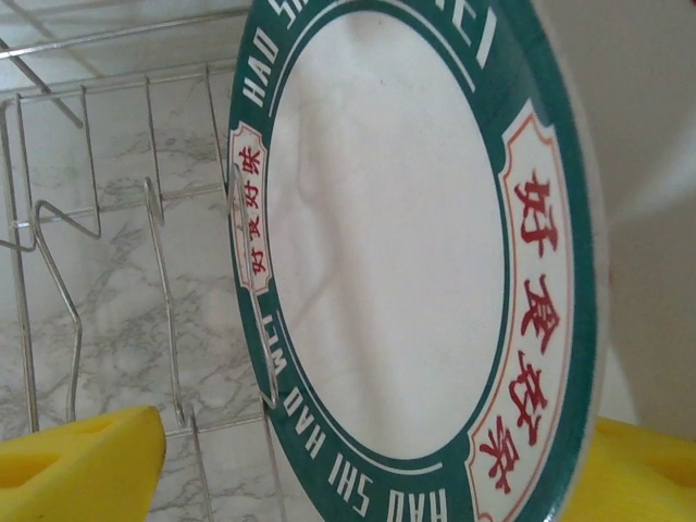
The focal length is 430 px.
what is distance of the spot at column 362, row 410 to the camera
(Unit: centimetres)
Somewhere near 13.9 cm.
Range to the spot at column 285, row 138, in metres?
I'd say 0.161 m.
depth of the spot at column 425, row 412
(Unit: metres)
Somewhere near 0.109 m.
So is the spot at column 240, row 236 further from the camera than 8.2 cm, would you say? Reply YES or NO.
YES
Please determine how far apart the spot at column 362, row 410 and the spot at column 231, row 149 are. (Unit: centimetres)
Around 12.8 cm, point to point.
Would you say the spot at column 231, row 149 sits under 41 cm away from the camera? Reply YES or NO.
YES
